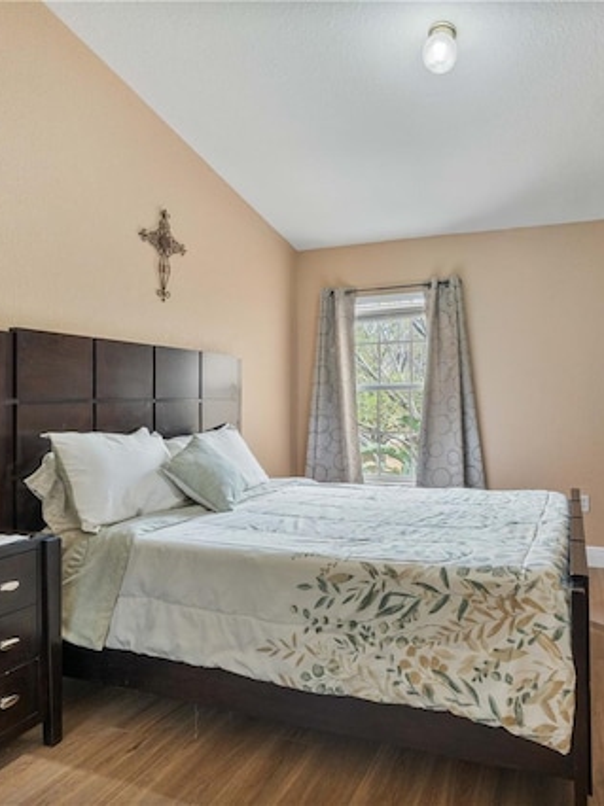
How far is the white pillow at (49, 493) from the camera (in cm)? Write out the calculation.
Endpoints: (45, 454), (80, 530)
Actual size ~ 33.6 cm
Apparent size = sqrt((80 - 45)**2 + (530 - 454)**2) = 84 px
Focal length ~ 530 px
Depth = focal length * actual size / apparent size = 530 * 33.6 / 84 = 212.0 cm
